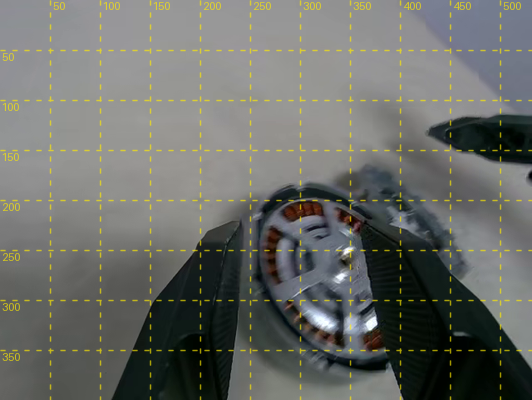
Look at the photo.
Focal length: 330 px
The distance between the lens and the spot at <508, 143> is 8.4 inches.
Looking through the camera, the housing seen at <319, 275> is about 6.3 inches away.
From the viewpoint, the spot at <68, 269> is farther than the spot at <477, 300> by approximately 2.9 inches.
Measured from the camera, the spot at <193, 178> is 7.8 inches away.
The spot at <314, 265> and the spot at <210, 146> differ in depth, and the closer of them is the spot at <314, 265>.
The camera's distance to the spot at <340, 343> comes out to 5.7 inches.
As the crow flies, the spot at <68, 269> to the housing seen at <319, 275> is 4.4 inches.
